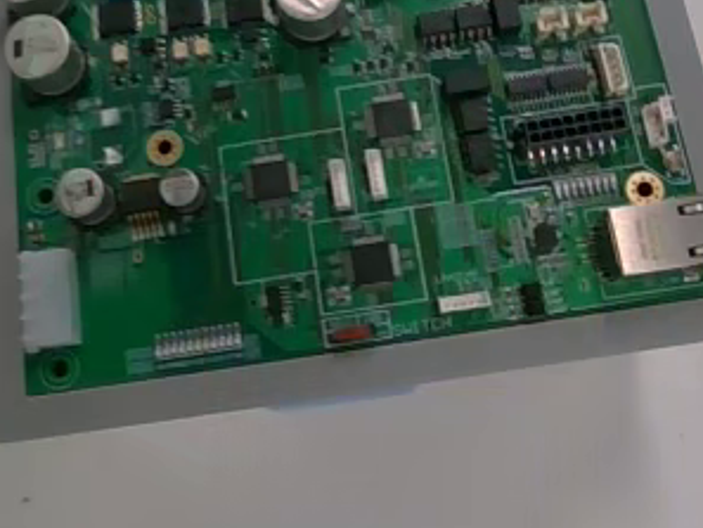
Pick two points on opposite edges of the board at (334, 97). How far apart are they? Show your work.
Real span ≈ 17.1 cm
Edges: (15, 144), (659, 51)
Span in pixels = √((659 − 15)² + (144 − 51)²) = 651 px
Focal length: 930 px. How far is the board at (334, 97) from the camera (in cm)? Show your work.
Depth = focal length × real span ÷ span in pixels = 930 × 17.1 ÷ 651 = 24.4 cm
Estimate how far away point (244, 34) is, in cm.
25.1
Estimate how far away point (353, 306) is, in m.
0.230
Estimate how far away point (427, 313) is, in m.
0.228
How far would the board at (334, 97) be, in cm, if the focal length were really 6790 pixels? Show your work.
Depth = focal length × real span ÷ span in pixels = 6790 × 17.1 ÷ 651 = 178.4 cm
